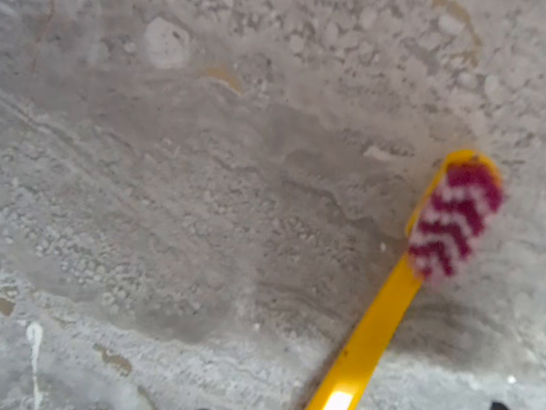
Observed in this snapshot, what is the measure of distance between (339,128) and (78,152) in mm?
63

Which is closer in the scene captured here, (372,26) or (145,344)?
(372,26)

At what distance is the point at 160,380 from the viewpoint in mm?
126

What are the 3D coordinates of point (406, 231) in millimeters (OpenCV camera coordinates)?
(30, 6, 90)

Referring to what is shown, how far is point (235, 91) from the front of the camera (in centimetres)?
9.6

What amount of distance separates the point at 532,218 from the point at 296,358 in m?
0.07

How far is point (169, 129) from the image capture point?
103 mm

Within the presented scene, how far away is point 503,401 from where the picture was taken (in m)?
0.10

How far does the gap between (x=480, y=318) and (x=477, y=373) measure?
0.01 m

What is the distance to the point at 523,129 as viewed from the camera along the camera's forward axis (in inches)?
3.17

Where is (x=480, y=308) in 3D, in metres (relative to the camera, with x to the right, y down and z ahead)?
(0.049, 0.023, 0.095)

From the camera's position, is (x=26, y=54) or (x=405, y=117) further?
(x=26, y=54)

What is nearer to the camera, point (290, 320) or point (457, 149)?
point (457, 149)

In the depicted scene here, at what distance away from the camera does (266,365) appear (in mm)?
116

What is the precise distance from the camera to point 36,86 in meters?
0.11

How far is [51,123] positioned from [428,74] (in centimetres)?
8.8

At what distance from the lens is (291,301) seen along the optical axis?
0.11 meters

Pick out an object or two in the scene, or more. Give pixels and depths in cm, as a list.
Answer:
- marble table [80, 121]: 10.8 cm
- yellow toothbrush [372, 340]: 10.0 cm
